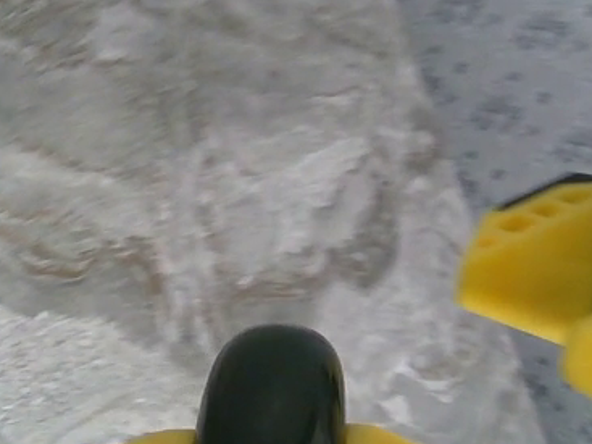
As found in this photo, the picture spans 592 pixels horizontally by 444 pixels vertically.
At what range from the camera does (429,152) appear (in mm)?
588

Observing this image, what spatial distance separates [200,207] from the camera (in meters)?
0.33

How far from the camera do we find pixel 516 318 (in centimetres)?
17.6

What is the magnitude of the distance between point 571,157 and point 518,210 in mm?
499

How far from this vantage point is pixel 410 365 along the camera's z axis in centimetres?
46.2

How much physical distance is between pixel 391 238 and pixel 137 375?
263 millimetres

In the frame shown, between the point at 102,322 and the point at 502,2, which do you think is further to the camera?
the point at 502,2

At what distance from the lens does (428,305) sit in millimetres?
509

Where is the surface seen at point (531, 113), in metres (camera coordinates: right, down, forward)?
(0.236, -0.109, 0.657)

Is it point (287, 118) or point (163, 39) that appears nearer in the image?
point (163, 39)

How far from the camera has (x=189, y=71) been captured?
352 millimetres

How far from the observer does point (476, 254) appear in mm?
186

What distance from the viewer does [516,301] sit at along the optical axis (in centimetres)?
17.5

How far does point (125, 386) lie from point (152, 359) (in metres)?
0.02

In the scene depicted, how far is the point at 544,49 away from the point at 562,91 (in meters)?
0.04

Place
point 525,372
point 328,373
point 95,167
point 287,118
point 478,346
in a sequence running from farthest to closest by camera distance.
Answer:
point 525,372
point 478,346
point 287,118
point 95,167
point 328,373

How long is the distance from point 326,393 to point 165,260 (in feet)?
0.77

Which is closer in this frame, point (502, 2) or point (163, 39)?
point (163, 39)

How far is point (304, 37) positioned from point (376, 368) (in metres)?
0.24

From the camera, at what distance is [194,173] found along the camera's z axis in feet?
1.10

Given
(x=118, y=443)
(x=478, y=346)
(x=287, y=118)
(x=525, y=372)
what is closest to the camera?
(x=118, y=443)

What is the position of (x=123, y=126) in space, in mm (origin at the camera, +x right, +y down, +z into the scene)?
(-84, -46, 303)

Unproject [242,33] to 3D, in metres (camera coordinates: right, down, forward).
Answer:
(-0.034, -0.120, 0.402)
